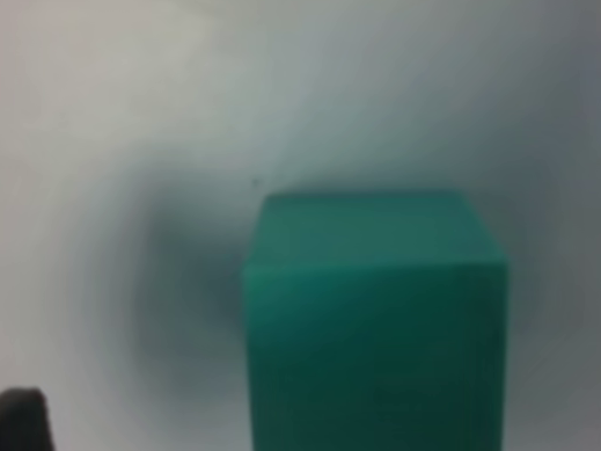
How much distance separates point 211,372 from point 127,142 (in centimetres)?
4.9

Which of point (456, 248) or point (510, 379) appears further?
point (510, 379)

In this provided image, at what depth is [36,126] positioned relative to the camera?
131 millimetres

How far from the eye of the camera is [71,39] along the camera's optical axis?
12.7 cm

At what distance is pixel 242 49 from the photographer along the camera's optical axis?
0.416 feet

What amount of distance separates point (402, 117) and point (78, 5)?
2.39 inches

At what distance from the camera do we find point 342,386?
10.6 cm

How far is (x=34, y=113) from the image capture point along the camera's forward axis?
0.13 metres

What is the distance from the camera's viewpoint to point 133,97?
5.08 inches

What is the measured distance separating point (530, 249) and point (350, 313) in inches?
1.97

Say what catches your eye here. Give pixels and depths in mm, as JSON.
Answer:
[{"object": "teal cube", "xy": [375, 341], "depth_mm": 104}]

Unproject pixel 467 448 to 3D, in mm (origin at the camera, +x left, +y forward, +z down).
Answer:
(-26, 109, 34)

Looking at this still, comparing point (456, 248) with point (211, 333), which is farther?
point (211, 333)

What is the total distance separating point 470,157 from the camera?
13.1cm

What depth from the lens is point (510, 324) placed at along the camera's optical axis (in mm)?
140

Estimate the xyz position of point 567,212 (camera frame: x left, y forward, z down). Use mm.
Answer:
(-51, 134, -2)

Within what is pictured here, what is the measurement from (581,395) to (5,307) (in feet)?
0.38
